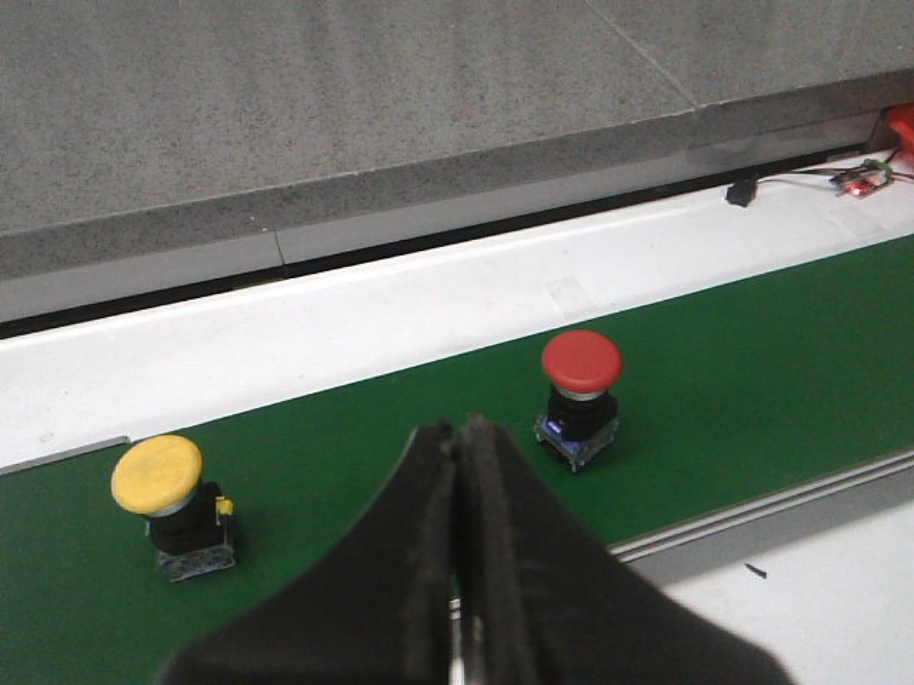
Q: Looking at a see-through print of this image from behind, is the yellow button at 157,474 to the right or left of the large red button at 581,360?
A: right
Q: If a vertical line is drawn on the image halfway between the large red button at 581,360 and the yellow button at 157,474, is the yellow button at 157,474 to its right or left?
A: left
